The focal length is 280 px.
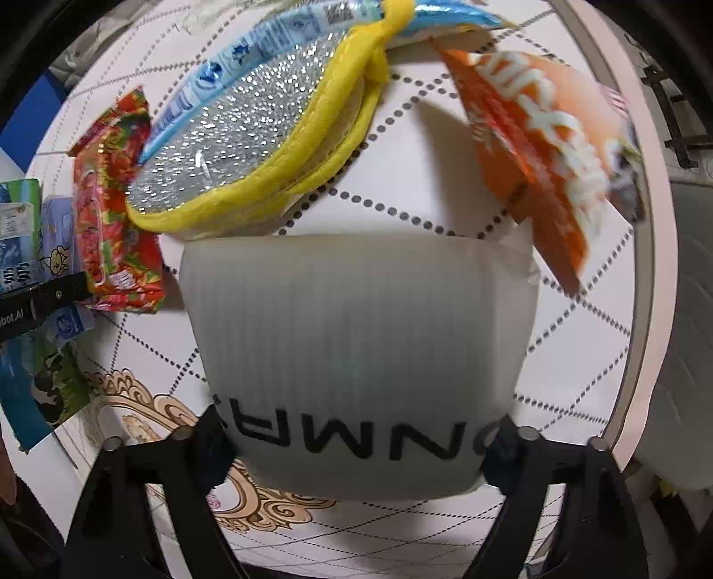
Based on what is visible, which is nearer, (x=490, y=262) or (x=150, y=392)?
(x=490, y=262)

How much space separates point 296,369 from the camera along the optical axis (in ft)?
0.224

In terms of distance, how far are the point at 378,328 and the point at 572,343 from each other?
111mm

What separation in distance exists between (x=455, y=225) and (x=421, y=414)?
6.9 centimetres

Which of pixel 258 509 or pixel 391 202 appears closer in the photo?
pixel 391 202

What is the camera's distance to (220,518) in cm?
20.8

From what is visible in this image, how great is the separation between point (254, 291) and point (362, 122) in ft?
0.222

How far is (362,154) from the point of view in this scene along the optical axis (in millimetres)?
94

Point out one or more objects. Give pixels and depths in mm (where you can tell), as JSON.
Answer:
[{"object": "red floral packet", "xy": [116, 209]}, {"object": "orange snack bag", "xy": [543, 151]}, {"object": "blue wrapper", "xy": [276, 40]}, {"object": "tissue pack", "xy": [58, 249]}, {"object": "white pouch", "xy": [356, 338], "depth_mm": 63}]

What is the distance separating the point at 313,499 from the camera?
0.527 feet

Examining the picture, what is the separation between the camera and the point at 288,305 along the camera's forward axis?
0.064m

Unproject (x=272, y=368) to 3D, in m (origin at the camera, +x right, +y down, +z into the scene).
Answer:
(-0.021, 0.017, 0.069)

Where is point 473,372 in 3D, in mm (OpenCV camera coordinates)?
(29, 17, 61)

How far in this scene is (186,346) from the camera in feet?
0.440

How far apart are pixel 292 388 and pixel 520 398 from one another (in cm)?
11.4

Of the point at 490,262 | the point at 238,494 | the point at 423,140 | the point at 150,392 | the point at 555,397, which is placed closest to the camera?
the point at 490,262

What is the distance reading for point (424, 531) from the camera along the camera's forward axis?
0.162 meters

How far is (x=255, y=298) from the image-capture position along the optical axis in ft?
0.213
